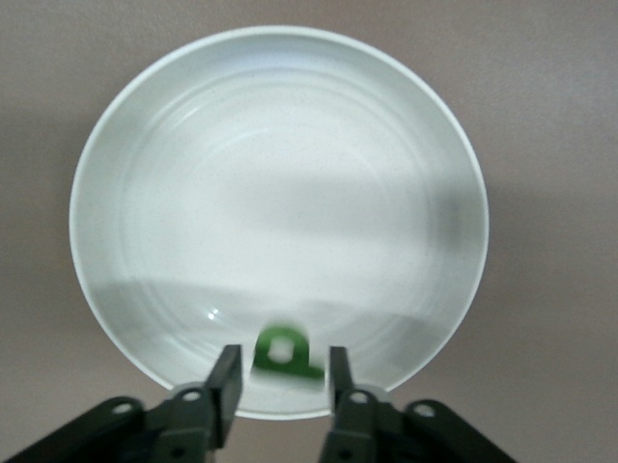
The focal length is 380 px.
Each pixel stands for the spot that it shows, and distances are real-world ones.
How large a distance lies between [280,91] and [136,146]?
7.1 cm

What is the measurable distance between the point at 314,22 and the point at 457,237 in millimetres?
124

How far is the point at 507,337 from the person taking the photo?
22.8cm

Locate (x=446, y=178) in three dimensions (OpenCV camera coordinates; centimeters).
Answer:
(6.5, -2.6, 18.0)

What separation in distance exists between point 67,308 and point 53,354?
33mm

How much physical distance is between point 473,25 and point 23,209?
0.786ft

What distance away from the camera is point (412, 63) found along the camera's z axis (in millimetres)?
177

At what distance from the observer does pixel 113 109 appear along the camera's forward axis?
0.504 feet

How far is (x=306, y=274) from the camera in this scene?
20.4 cm

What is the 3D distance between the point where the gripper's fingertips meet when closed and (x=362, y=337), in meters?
0.066

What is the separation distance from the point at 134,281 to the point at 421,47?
0.184 meters

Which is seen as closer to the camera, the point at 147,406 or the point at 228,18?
the point at 228,18

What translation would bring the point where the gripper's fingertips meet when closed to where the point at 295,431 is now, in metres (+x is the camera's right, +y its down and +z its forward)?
(0.001, 0.070, 0.079)

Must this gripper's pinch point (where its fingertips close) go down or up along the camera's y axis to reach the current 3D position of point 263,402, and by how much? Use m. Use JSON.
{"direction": "down", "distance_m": 0.038}

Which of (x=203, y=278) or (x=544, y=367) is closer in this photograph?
(x=203, y=278)

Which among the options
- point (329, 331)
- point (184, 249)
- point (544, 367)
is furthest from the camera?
point (544, 367)

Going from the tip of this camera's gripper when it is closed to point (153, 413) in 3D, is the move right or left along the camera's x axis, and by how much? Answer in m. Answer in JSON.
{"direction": "left", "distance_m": 0.038}

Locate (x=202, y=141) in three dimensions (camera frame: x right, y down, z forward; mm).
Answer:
(-52, -44, 179)

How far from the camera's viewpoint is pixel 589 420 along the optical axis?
0.826 feet

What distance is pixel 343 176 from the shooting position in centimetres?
18.8

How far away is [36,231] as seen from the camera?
19.4 cm

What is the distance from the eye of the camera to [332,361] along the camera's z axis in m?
0.142

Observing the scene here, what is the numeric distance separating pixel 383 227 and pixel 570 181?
10.4 centimetres

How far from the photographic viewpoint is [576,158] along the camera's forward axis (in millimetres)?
195

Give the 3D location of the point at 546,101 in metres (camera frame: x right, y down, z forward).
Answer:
(0.117, -0.066, 0.185)

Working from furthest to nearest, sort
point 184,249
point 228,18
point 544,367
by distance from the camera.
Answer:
point 544,367, point 184,249, point 228,18
